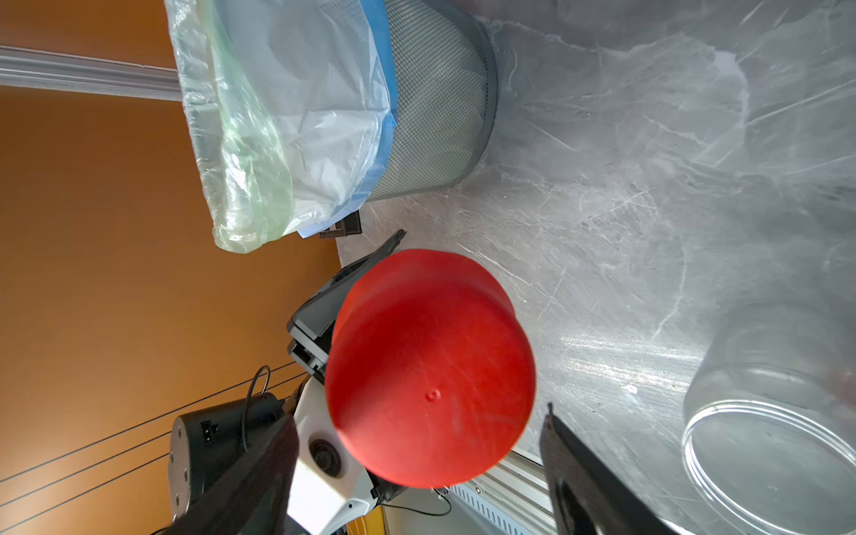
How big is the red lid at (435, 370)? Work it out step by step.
Physical size ~ 6.2 cm
Edges: (331, 349), (534, 391)
Size in pixels = sqrt((534 - 331)**2 + (391 - 349)**2) = 207 px
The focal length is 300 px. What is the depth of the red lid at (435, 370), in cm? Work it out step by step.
Depth = focal length * physical size / size in pixels = 300 * 6.2 / 207 = 9.0 cm
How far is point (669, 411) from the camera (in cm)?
27.4
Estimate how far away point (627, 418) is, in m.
0.30
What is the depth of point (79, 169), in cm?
56.0
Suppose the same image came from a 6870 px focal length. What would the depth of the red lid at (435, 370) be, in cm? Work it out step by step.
Depth = focal length * physical size / size in pixels = 6870 * 6.2 / 207 = 205.8 cm
